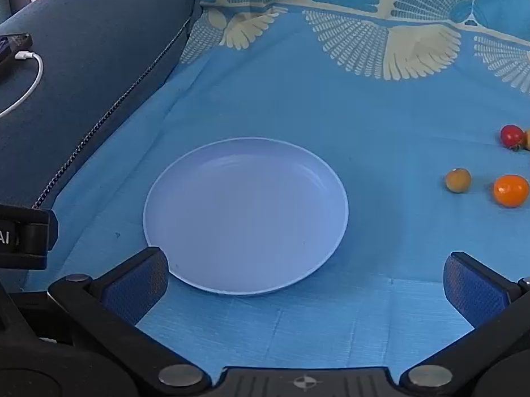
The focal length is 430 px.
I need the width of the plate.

7.6 in

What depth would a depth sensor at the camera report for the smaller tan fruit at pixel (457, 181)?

16.9 in

